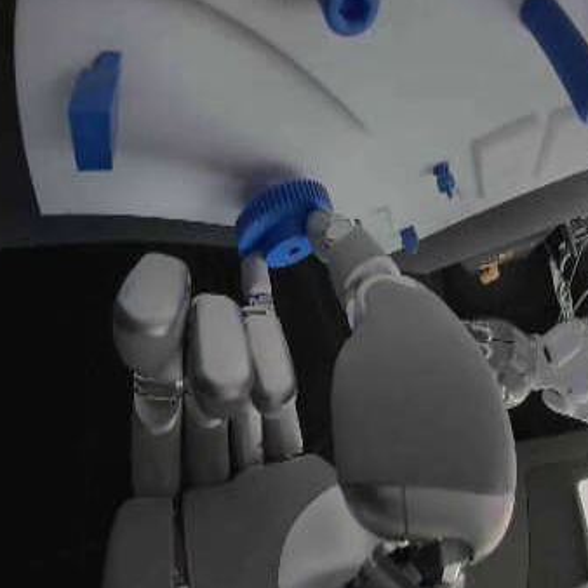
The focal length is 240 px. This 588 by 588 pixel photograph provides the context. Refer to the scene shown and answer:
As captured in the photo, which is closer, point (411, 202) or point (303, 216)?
point (303, 216)

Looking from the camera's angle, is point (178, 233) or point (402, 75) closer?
point (402, 75)

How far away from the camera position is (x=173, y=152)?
9.5cm

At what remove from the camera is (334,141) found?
0.380 feet

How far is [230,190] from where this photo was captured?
13.6 centimetres

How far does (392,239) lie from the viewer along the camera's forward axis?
0.930ft

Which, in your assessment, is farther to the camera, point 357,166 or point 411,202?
point 411,202

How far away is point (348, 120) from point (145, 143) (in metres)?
0.09

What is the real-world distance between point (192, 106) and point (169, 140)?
0.02 meters

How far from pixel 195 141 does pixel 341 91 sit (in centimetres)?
6.5

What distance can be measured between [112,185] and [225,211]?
0.07 m

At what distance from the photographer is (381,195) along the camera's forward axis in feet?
0.59

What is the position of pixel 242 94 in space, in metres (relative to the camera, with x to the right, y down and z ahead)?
(-0.020, -0.063, 0.080)

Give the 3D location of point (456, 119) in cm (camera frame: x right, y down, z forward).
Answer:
(9.0, -8.2, 10.1)

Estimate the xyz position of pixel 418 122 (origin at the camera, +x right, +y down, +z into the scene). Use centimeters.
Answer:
(6.5, -7.5, 10.4)

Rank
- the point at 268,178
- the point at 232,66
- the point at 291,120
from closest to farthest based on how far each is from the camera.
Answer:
the point at 232,66 < the point at 291,120 < the point at 268,178

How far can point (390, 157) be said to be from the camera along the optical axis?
13.4cm

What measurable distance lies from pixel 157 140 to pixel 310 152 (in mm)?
77

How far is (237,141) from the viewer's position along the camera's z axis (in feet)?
0.34

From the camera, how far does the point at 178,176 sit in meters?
0.11

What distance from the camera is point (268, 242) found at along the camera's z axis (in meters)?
0.13

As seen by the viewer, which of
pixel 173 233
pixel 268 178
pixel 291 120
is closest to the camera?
pixel 291 120
